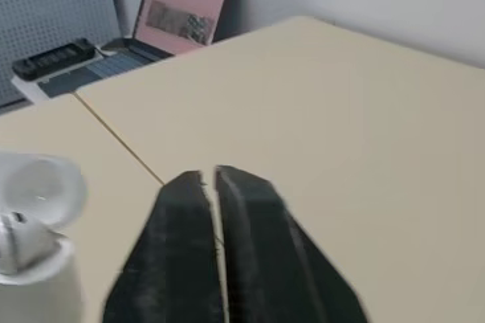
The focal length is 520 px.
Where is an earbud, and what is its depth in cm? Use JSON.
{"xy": [16, 241], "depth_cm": 13.5}
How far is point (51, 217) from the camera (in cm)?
14.7
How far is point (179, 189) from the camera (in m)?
0.083
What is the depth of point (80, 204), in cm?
14.6
